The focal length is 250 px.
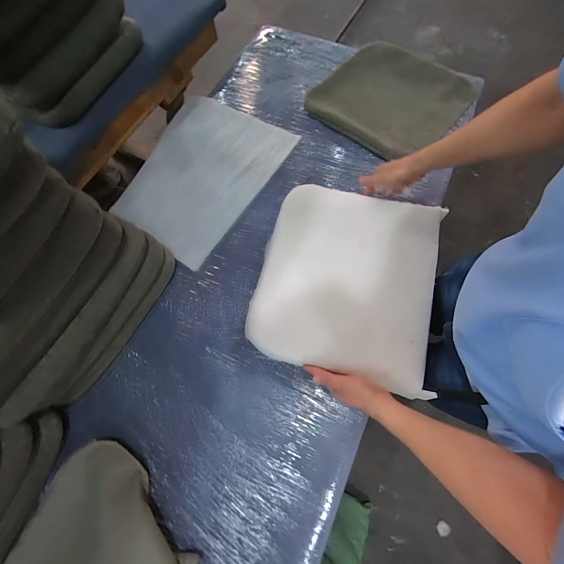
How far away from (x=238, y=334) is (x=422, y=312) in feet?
1.411

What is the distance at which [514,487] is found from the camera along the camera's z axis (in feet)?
0.911

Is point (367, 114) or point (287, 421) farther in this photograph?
point (367, 114)

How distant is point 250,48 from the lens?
38.52 inches

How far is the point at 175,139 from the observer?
822 millimetres

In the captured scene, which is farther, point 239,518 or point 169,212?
point 169,212

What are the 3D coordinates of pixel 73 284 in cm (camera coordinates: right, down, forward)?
(-37.5, 0.5, 44.5)

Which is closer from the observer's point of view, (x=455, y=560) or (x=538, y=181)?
(x=455, y=560)

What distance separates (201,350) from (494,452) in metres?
0.563

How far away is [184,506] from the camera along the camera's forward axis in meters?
0.512

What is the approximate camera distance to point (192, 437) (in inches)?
21.84

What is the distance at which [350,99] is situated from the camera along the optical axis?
0.838 m

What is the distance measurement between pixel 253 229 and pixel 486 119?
543mm

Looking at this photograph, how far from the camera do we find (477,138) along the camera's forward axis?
0.412 metres

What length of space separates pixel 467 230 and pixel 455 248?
0.343ft

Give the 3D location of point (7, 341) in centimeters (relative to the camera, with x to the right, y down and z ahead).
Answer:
(-40.9, 8.8, 36.8)

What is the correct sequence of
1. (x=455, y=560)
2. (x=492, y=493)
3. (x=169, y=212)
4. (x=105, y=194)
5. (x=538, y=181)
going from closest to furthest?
1. (x=492, y=493)
2. (x=169, y=212)
3. (x=455, y=560)
4. (x=538, y=181)
5. (x=105, y=194)

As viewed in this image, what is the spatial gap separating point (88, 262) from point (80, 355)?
192 millimetres

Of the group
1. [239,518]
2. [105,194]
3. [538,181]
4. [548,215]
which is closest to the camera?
[548,215]

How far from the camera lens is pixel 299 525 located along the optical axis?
49.8 centimetres

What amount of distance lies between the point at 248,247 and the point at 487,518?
2.142 ft

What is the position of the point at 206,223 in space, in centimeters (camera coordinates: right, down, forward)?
(-22.5, -17.4, 74.0)

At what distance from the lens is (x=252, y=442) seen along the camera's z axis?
1.797ft
